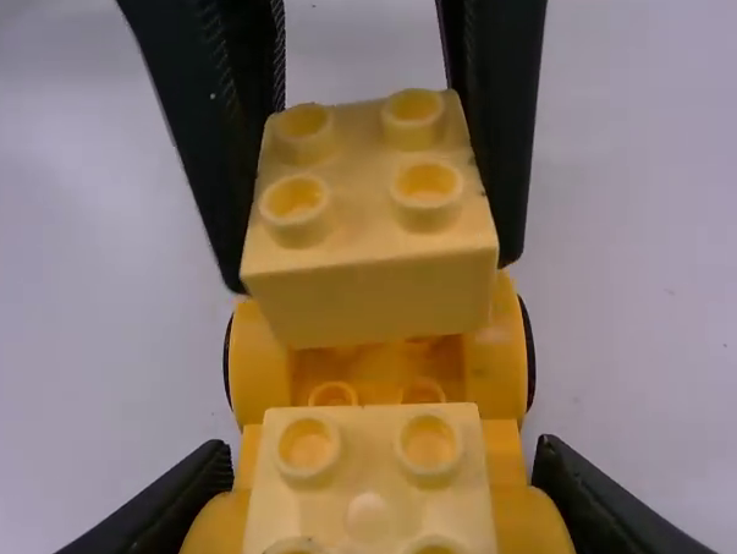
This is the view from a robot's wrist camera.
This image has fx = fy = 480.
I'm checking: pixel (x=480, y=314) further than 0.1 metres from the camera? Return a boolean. False
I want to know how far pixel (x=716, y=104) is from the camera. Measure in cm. Approximately 18.5 centimetres
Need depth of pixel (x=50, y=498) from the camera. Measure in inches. Approximately 4.2 inches
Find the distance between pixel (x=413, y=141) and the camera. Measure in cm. Approximately 6.8 centimetres
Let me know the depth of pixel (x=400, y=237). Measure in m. Approximately 0.060 metres
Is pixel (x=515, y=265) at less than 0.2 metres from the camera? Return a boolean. True
